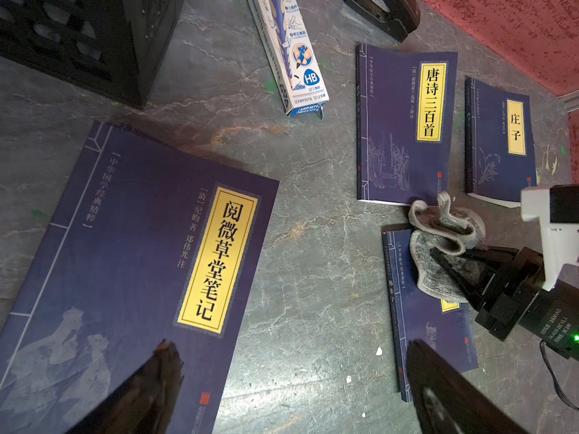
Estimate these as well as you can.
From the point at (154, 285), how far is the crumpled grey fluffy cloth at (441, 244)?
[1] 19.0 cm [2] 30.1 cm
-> [2] 30.1 cm
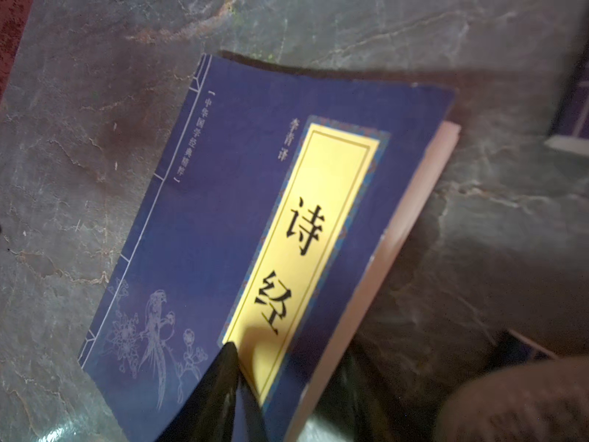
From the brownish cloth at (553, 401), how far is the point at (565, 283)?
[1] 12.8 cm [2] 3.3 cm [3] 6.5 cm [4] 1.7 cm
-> [2] 3.3 cm
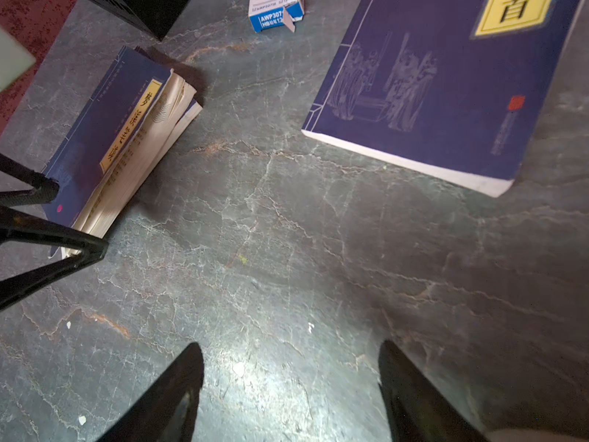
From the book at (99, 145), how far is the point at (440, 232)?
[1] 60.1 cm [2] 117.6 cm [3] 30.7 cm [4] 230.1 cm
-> [3] 30.7 cm
